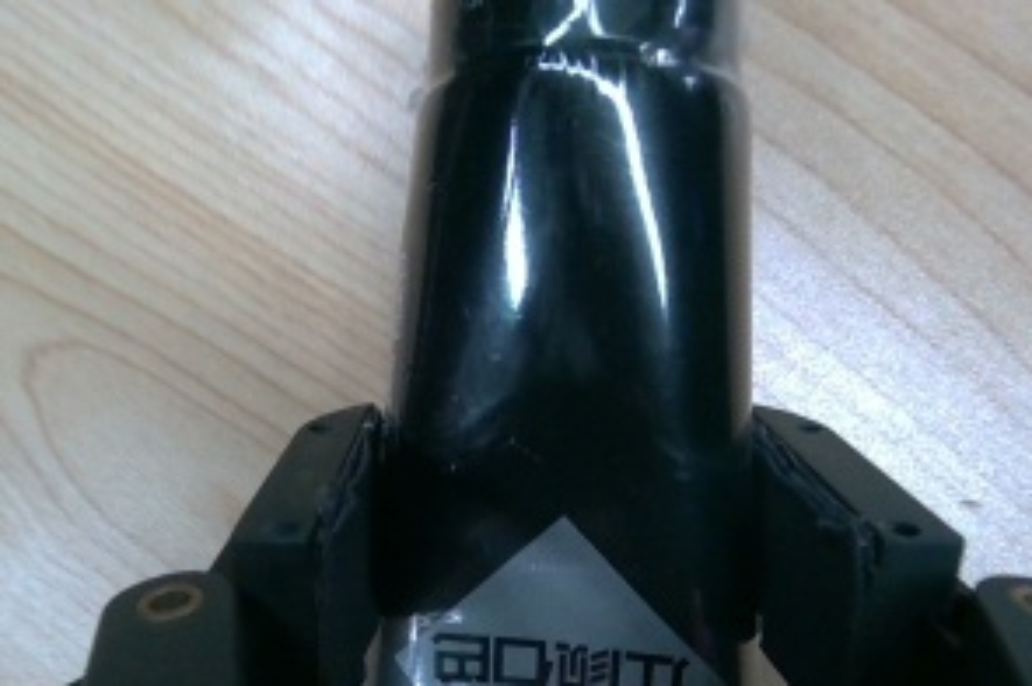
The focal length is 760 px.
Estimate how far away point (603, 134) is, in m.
0.076
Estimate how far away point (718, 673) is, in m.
0.077
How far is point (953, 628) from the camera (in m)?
0.068
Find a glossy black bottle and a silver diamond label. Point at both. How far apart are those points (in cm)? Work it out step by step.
Glossy black bottle: pixel (571, 386), depth: about 7.7 cm
Silver diamond label: pixel (550, 670), depth: about 7.6 cm
Offset across the image: about 2.8 cm
Depth offset = 7.7 - 7.6 = 0.1 cm
Distance = sqrt(offset across the image^2 + depth offset^2) = sqrt(2.8^2 + 0.1^2) = 2.8 cm
